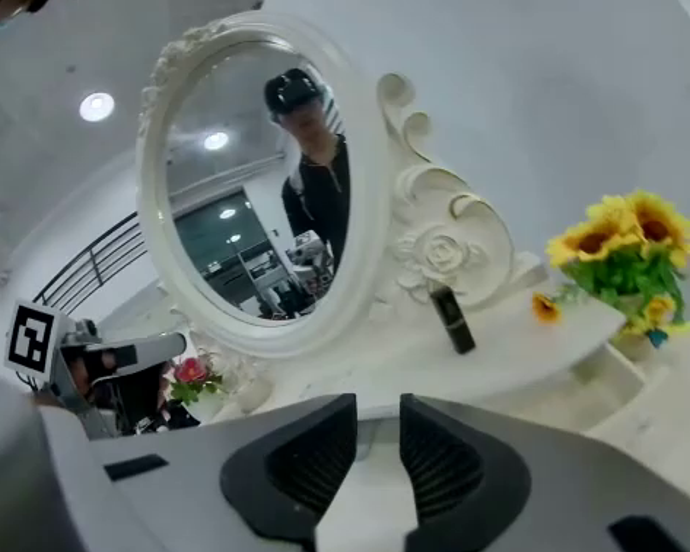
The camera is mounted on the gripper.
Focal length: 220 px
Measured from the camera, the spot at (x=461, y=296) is 10.1 inches away.
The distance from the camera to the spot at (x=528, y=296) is 8.4 inches.
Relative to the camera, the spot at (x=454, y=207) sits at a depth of 9.3 inches.
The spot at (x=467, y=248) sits 8.9 inches from the camera.
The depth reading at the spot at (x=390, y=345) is 11.8 inches.
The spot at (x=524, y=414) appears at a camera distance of 4.8 inches.
